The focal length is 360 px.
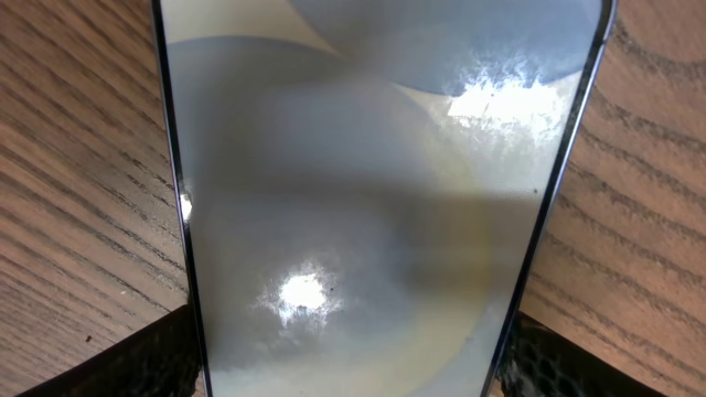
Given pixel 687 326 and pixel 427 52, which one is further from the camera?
pixel 687 326

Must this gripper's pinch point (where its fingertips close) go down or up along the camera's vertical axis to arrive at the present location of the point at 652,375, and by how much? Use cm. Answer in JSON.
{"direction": "down", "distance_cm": 1.7}

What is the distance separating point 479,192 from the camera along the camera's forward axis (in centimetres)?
7.7

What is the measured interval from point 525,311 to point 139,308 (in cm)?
10.2

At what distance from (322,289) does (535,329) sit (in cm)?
4.9

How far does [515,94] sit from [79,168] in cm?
9.4

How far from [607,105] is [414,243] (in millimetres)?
48

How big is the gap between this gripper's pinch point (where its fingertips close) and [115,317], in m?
0.06

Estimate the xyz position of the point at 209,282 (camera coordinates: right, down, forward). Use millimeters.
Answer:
(-36, 21, 88)

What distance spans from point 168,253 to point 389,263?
5.4 cm

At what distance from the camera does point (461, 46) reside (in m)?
0.07

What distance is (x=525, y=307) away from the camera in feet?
0.30

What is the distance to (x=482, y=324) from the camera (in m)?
0.09

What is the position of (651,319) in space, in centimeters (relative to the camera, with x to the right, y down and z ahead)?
(7.9, 3.2, 9.4)

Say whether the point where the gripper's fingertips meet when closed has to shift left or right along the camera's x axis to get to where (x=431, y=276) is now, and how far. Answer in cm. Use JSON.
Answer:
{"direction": "right", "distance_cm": 1.9}

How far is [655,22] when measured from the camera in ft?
0.22

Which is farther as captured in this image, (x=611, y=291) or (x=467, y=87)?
(x=611, y=291)

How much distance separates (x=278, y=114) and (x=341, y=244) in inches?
1.24

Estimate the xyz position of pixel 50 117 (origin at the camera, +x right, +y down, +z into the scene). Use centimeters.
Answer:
(-6.4, -1.7, 7.4)

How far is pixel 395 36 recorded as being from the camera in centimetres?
6.5

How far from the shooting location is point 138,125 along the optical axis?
75mm

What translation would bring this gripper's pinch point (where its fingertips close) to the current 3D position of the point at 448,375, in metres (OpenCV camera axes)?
(0.026, 0.014, 0.001)

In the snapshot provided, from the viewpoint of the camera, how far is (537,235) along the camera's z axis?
8.3 centimetres

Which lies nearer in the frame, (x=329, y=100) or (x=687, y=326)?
(x=329, y=100)

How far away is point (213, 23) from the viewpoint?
66 mm
